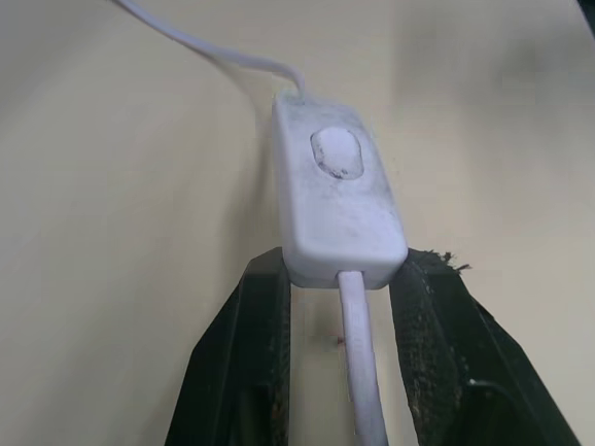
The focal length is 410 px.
how far between the surface at 245,356 and the surface at 348,155
approximately 5.8cm
How much distance separates the camera from the surface at 210,77?
approximately 19.0cm
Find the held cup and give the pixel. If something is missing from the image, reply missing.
missing
Of the switch and the surface at 201,374, which has the smaller depth? If something is missing from the image, reply missing.
the surface at 201,374
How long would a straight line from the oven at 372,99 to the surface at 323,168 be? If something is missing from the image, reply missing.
missing
